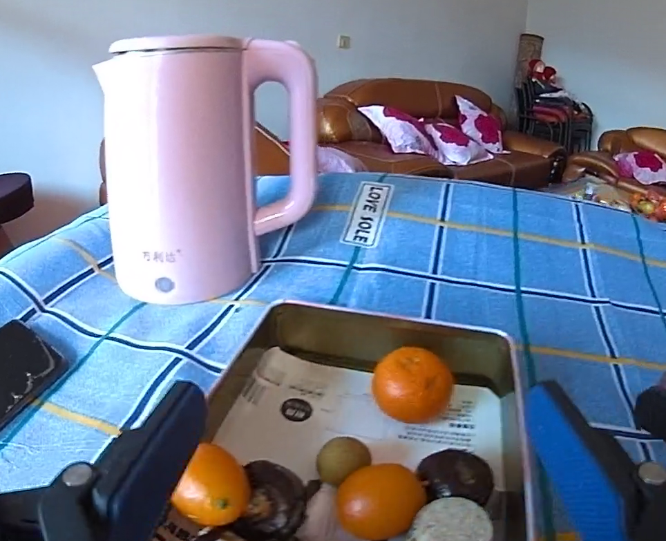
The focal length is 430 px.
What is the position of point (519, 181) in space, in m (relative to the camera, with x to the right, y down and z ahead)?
(1.280, -0.618, 2.664)

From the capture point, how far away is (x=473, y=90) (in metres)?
3.195

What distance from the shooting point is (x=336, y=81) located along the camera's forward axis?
8.677 ft

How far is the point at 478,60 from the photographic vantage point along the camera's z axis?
343.8 cm

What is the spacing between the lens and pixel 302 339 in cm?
27.9

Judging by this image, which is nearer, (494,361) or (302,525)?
(302,525)

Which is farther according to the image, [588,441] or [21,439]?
[21,439]

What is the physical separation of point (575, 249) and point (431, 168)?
1.788 meters

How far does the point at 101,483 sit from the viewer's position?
2.63 inches

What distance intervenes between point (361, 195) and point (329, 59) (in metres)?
2.471

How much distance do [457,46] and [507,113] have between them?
1077 mm

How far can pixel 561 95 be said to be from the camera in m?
3.293

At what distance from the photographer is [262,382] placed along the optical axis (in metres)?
0.253

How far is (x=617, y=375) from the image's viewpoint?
259 mm

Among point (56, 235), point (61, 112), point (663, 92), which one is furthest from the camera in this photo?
point (663, 92)

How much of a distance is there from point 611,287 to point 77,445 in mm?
454

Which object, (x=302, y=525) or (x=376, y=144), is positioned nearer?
(x=302, y=525)

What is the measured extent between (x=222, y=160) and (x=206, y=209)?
4.1 centimetres

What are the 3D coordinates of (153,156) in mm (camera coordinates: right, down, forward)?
(-138, -86, 295)

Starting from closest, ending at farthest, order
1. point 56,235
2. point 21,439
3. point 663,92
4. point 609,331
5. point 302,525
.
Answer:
1. point 302,525
2. point 21,439
3. point 609,331
4. point 56,235
5. point 663,92

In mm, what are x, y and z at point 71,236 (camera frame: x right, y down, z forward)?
(-274, -35, 379)

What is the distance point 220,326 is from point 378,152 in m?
1.997

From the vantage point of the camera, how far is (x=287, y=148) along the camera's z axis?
45.91 inches
